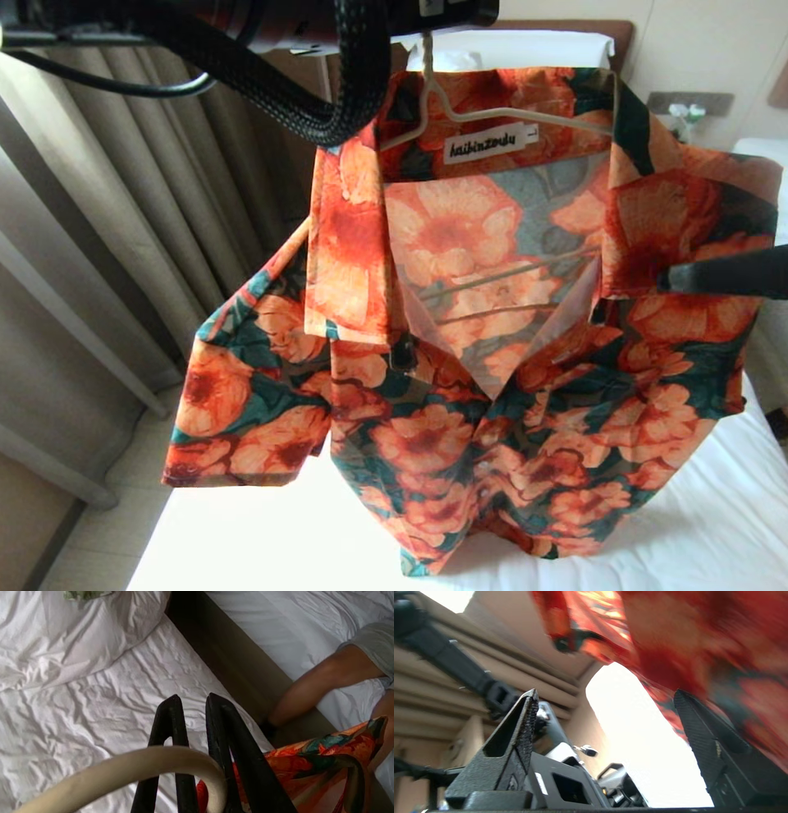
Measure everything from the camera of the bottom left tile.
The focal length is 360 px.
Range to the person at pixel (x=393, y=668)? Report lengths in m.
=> 1.454 metres.
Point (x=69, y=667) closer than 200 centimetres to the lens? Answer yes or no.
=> Yes.
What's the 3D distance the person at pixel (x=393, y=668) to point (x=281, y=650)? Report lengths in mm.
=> 473 millimetres.
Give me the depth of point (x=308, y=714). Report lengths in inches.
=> 66.1 inches.
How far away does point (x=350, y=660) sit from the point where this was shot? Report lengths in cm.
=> 143.0 centimetres.
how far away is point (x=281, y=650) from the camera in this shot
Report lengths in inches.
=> 68.4 inches.
